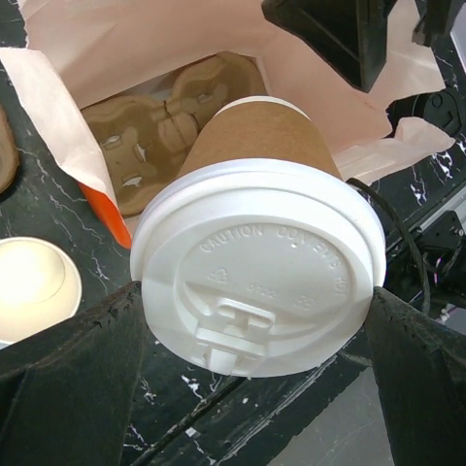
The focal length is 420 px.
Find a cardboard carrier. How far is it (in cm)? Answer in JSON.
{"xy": [150, 136], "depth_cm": 42.4}
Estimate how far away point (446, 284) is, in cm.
52.8
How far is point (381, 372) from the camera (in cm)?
12.1
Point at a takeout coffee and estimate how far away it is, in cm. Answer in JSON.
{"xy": [257, 233], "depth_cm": 12.2}
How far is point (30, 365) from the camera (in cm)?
7.2
